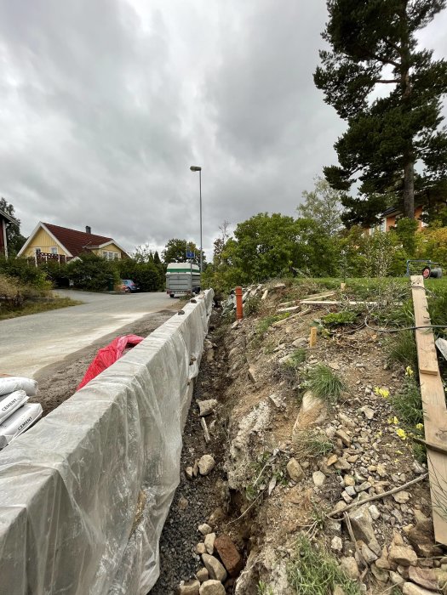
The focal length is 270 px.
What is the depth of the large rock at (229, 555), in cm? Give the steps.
Edges: (217, 536), (238, 573)
True span ≈ 33.7 cm
Span in pixels = √((238 − 217)² + (573 − 536)²) = 43 px
Depth = focal length × true span ÷ span in pixels = 270 × 33.7 ÷ 43 = 211.6 cm
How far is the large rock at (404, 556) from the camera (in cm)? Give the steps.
Edges: (388, 556), (417, 556)
True span ≈ 16.4 cm
Span in pixels = 417 − 388 = 29 px
Depth = focal length × true span ÷ span in pixels = 270 × 16.4 ÷ 29 = 152.7 cm
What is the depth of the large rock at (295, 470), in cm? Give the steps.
Edges: (289, 460), (300, 480)
True span ≈ 20.3 cm
Span in pixels = √((300 − 289)² + (480 − 460)²) = 23 px
Depth = focal length × true span ÷ span in pixels = 270 × 20.3 ÷ 23 = 238.3 cm
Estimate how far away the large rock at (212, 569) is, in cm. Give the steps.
Edges: (208, 554), (221, 581)
True span ≈ 23.7 cm
Span in pixels = √((221 − 208)² + (581 − 554)²) = 30 px
Depth = focal length × true span ÷ span in pixels = 270 × 23.7 ÷ 30 = 213.3 cm
